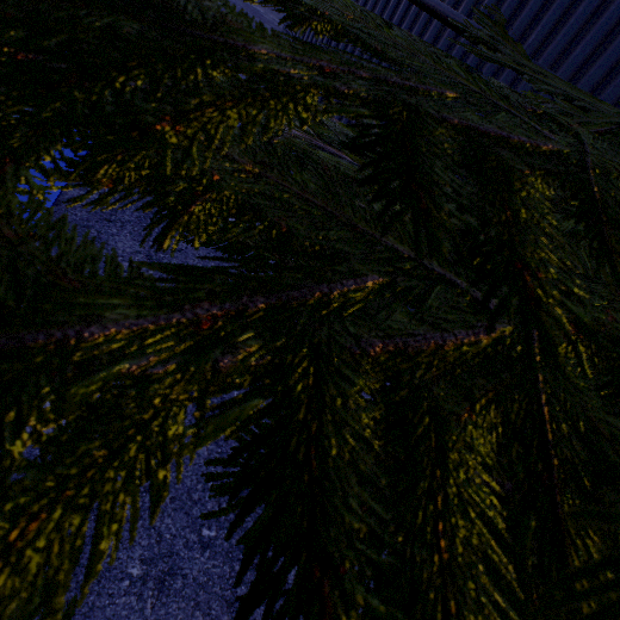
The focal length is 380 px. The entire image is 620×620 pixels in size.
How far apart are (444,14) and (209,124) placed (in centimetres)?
402

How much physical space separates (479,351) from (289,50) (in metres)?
0.60

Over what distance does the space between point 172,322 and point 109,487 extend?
191 millimetres

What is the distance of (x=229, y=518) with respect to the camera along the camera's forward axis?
256 centimetres

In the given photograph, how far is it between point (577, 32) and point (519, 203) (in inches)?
128

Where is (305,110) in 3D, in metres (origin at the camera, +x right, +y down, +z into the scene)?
(-0.01, -0.28, 0.53)

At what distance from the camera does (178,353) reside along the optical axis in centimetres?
47

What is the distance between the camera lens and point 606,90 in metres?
2.64

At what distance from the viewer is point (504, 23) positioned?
294cm

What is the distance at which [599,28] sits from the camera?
2.57 m

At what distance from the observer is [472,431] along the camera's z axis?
21.5 inches

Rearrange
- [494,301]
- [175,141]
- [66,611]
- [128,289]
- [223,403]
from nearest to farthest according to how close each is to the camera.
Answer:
1. [175,141]
2. [223,403]
3. [128,289]
4. [66,611]
5. [494,301]

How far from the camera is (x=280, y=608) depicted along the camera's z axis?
37cm

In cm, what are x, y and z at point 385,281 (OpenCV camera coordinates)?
(13, -5, 66)

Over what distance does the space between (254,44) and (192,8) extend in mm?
119

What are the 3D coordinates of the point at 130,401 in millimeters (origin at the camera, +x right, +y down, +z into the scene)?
(-194, 98, 423)

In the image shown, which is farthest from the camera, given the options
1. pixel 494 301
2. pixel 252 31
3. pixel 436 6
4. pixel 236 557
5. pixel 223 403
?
pixel 436 6

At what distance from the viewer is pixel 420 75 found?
2.52 ft

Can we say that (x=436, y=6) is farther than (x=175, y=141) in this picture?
Yes

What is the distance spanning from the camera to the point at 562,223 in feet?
3.69

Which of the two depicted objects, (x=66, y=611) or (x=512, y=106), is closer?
(x=66, y=611)

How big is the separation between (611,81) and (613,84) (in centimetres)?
2
